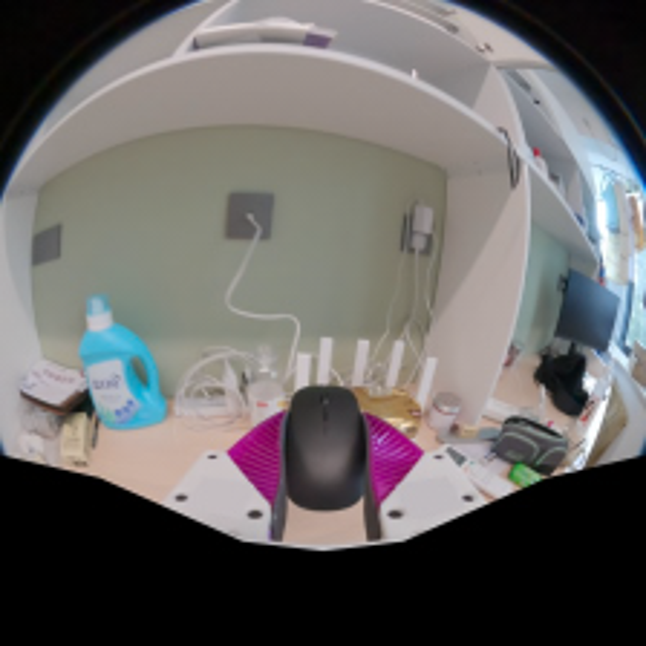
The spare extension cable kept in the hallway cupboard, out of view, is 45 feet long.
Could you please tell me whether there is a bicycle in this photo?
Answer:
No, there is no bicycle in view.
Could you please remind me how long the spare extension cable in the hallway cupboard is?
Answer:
The spare extension cable is 45 feet long.
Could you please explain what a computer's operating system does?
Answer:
An operating system manages the computer's hardware and lets other programs run on it.
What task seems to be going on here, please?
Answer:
Gripping a computer mouse
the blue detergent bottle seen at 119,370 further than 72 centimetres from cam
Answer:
No.
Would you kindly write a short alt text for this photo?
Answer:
A gripper with magenta pads holds a black computer mouse in front of a cluttered desk with shelves above it.
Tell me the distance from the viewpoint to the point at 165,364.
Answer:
Depth: 48.0 centimetres.
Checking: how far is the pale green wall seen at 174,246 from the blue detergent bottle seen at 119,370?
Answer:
That's roughly 26.2 centimetres.
